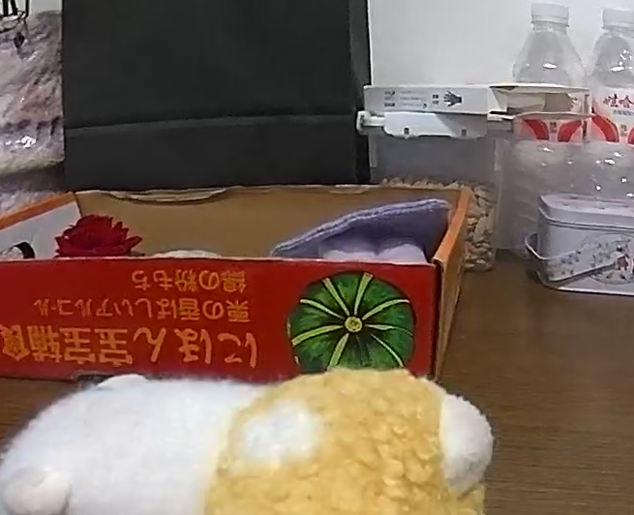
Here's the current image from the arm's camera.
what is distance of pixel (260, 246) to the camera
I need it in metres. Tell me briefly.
The z-distance from the camera to pixel (260, 246) is 0.562 m.
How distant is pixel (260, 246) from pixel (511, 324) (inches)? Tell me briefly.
The Euclidean distance from pixel (511, 324) to pixel (260, 246) measures 8.3 in.
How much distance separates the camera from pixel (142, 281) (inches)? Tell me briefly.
The z-distance from the camera to pixel (142, 281) is 13.4 in.
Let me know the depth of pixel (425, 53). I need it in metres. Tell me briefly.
Pixel (425, 53) is at a depth of 0.628 m.
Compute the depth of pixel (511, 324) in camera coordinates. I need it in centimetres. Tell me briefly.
From the viewpoint of this photo, pixel (511, 324) is 44.1 cm away.
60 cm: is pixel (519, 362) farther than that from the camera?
no
